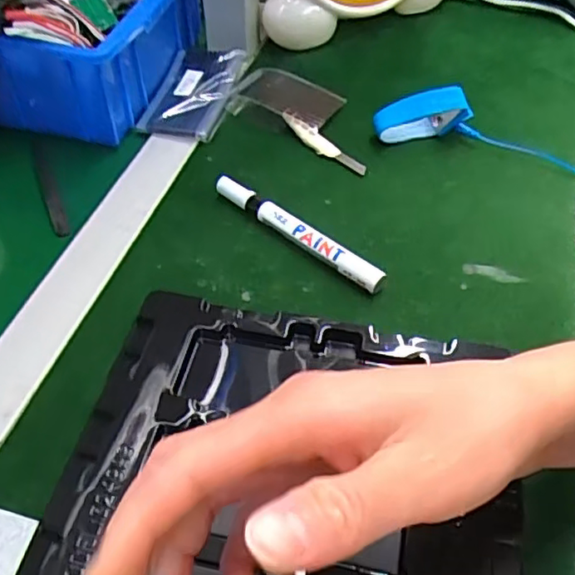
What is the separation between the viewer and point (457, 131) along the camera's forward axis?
0.488 metres

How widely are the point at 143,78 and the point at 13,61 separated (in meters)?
0.095

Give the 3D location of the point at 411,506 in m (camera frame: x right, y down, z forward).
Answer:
(0.035, 0.062, 0.173)

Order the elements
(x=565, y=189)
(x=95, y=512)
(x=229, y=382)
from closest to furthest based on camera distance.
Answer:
(x=95, y=512) → (x=229, y=382) → (x=565, y=189)

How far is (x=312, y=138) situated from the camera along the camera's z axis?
479mm

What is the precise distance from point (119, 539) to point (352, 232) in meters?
0.288

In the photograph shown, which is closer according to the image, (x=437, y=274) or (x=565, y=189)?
(x=437, y=274)

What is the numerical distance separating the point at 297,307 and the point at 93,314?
126 mm

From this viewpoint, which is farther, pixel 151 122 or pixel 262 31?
pixel 262 31

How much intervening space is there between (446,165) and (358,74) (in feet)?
0.459

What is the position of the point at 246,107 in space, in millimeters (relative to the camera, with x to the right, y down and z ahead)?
(-33, -145, 490)

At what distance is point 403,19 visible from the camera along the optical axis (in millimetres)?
612

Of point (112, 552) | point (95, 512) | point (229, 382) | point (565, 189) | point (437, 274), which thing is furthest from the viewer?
point (565, 189)

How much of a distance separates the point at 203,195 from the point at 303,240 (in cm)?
8.9

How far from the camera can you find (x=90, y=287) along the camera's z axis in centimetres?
39.2

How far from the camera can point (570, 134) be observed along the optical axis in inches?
20.79

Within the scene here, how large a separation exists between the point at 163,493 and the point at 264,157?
0.335 m

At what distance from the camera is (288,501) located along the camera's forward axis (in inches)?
6.60

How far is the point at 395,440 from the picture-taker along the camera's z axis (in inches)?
7.17

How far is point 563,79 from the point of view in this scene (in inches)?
21.53

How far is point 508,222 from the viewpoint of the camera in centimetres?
42.9

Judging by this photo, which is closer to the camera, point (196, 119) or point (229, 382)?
point (229, 382)

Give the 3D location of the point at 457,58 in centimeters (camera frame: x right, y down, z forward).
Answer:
(15.4, -20.8, 55.3)
